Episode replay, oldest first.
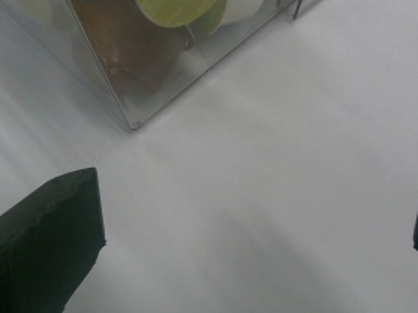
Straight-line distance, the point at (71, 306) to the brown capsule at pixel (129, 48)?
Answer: 100 millimetres
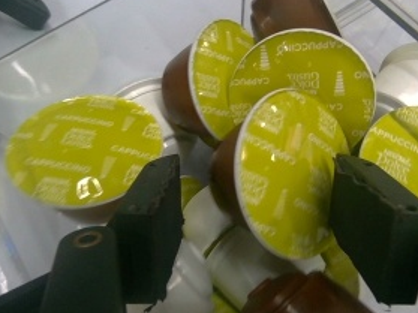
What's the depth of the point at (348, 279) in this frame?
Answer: 126 millimetres
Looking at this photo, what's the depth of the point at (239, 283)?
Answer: 118 millimetres
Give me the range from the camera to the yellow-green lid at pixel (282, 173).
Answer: 88 millimetres
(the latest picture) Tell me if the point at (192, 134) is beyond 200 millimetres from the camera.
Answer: no
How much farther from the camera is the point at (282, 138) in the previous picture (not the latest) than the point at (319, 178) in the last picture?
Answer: 71 millimetres
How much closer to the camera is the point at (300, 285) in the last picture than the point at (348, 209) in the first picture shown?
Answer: 58 millimetres
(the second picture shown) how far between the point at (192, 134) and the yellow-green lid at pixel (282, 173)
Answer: 77 millimetres
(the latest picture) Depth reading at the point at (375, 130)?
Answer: 105 millimetres
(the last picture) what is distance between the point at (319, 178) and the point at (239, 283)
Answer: 52 millimetres
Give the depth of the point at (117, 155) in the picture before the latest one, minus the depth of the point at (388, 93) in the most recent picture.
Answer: 30 millimetres
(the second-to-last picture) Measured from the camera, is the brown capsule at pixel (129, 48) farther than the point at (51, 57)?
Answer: no
